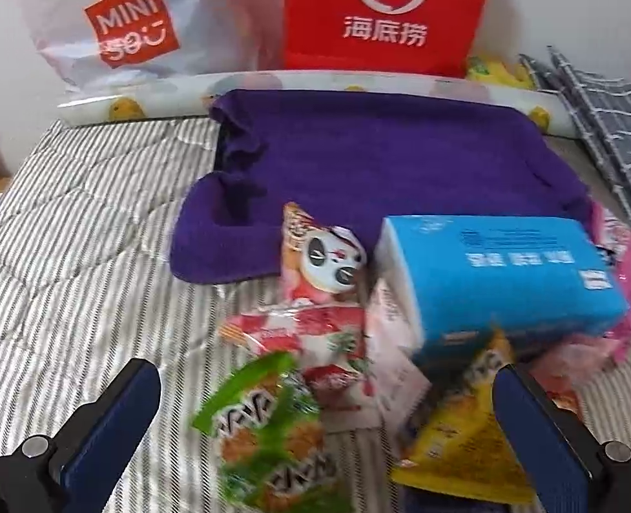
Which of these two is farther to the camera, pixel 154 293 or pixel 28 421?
pixel 154 293

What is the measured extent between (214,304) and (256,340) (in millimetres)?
70

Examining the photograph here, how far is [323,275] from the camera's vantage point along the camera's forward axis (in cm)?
20.3

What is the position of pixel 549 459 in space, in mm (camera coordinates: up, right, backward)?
(-47, 53, -71)

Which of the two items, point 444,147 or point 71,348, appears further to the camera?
point 444,147

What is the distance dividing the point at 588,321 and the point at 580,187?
178 millimetres

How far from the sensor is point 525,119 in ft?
1.31

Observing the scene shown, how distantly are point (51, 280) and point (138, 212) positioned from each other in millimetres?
92

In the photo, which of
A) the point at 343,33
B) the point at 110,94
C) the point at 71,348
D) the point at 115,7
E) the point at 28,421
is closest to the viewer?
the point at 28,421

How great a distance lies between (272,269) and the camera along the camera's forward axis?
25.8 centimetres

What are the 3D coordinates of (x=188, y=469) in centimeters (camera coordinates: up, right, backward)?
(-11.1, -6.7, -17.9)

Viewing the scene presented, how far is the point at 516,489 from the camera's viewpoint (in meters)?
0.14

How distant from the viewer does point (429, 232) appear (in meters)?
0.22

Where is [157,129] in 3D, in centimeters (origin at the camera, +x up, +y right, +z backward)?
(13.5, -17.0, -38.7)

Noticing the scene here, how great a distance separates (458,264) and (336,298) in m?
0.07

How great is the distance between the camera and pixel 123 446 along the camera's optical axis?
81 mm

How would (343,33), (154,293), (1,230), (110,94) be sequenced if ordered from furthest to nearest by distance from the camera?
(343,33) → (110,94) → (1,230) → (154,293)

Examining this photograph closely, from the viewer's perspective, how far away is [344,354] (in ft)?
0.65

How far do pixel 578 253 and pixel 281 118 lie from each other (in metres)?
0.30

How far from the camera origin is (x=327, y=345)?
0.19 meters

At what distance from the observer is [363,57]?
425mm

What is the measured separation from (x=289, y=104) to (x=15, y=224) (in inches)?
11.57

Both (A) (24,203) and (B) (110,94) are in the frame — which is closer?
(A) (24,203)
